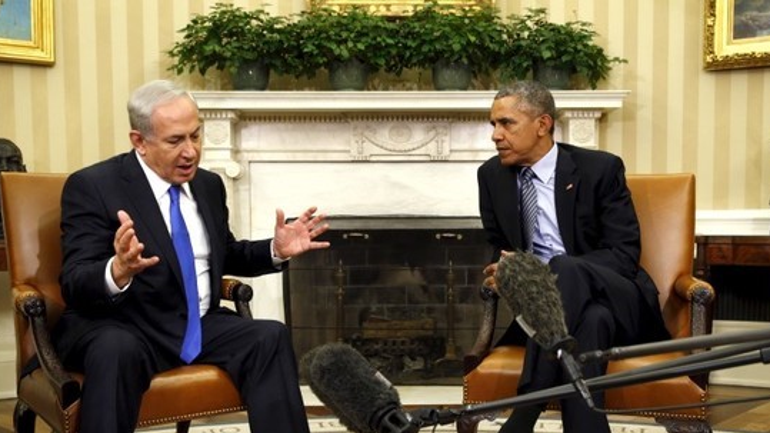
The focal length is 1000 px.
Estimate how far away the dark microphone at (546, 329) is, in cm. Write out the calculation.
Edge pixels: (498, 262), (601, 411)
Actual span across the view ≈ 17.5 cm
Span in the image = sqrt((601 - 498)^2 + (411 - 262)^2) = 181 px
Distance from the camera = focal length * actual span / span in the image = 1000 * 17.5 / 181 = 96.7 cm
